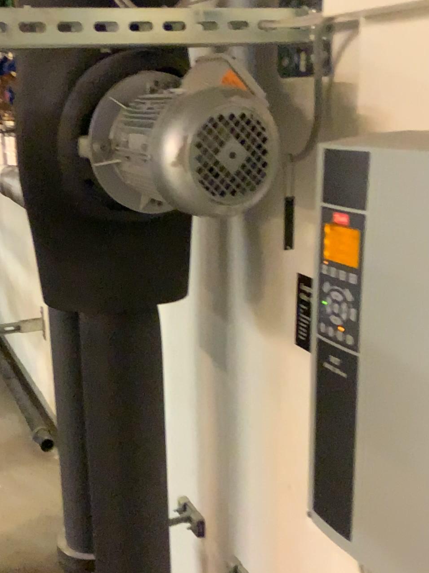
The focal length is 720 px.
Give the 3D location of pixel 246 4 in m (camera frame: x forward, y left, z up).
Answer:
(1.22, -0.05, 0.47)

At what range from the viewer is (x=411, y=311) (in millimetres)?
615

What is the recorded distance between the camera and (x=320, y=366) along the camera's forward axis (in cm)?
73

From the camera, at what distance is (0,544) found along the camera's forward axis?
2.51 metres

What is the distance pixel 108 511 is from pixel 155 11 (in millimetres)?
896

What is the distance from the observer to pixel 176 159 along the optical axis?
0.82 metres

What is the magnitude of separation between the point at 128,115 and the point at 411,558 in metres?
0.63

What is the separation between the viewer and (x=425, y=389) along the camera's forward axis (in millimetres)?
614

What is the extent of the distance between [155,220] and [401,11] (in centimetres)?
51

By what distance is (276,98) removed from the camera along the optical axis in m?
1.20

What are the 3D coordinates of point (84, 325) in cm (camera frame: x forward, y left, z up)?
(121, 22, -7)

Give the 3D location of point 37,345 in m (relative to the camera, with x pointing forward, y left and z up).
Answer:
(3.43, 0.86, -0.29)

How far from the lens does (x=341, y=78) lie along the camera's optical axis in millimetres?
1046

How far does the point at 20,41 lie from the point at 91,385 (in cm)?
62

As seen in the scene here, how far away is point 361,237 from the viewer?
65 centimetres

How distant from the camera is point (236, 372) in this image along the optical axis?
150 cm

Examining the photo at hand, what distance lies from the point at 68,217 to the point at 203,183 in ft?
1.18

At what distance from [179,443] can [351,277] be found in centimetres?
126
